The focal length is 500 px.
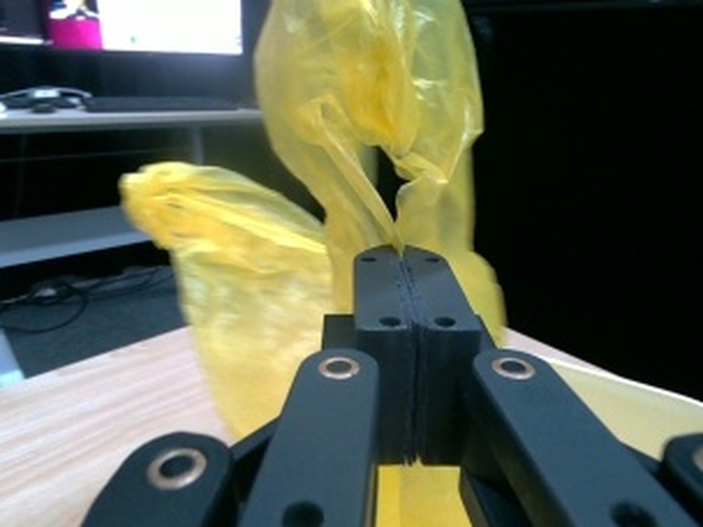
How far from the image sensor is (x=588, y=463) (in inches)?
2.18

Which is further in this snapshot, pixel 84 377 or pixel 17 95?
pixel 17 95

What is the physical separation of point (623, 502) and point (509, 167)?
133.0 centimetres

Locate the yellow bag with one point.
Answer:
(366, 123)

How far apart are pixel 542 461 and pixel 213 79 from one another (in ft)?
6.998

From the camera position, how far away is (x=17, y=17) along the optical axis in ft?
4.650

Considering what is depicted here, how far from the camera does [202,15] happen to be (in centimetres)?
171.8

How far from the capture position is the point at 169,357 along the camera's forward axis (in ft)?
1.557

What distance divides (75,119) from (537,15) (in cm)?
116.1

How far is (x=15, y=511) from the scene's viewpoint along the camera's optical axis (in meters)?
0.307

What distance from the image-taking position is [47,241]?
1.657 meters

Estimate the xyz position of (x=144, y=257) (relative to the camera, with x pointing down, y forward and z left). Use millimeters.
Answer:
(-26, 2207, 914)

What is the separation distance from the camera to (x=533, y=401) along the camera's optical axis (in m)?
0.066

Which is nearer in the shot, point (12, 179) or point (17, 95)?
point (17, 95)

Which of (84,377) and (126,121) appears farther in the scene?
(126,121)

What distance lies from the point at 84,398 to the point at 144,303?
160.1cm

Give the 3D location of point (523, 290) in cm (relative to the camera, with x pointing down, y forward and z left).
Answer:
(7.0, 133.5, -45.7)

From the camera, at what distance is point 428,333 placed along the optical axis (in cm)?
8.1
